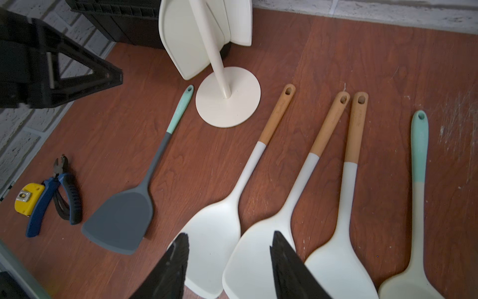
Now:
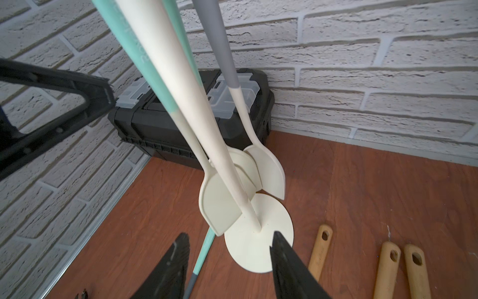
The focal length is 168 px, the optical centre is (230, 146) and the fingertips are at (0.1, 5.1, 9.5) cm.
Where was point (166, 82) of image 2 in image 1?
out of view
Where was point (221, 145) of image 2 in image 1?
out of view
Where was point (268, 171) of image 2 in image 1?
[237, 12]
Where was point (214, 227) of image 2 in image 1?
[181, 69]
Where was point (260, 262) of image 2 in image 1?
[228, 120]
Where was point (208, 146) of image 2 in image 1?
out of view
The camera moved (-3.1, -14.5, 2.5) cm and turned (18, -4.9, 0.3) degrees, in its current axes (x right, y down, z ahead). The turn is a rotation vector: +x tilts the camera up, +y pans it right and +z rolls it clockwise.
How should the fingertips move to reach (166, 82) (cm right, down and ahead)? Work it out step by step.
Same point in image 1: out of view, so can't triangulate
Depth ≈ 8.8 cm
Right of the camera ≈ -3.3 cm
Down from the camera ≈ -3.1 cm
Offset = (right, down, depth) - fingertips = (-3.3, -3.1, 8.8) - (0.1, 5.1, 9.5) = (-3.4, -8.2, -0.7) cm
If I closed now, would that point be between the fingertips? no
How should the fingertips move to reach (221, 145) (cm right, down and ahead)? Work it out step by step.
Same point in image 1: out of view, so can't triangulate
Depth ≈ 13.3 cm
Right of the camera = (x - centre x) × depth / focal length = (221 - 230) × 13.3 / 168 = -0.7 cm
Down from the camera = (y - centre y) × depth / focal length = (145 - 146) × 13.3 / 168 = -0.1 cm
Offset = (right, down, depth) - fingertips = (-0.7, -0.1, 13.3) - (0.1, 5.1, 9.5) = (-0.8, -5.2, 3.8) cm
If I closed now, would that point be between the fingertips? no
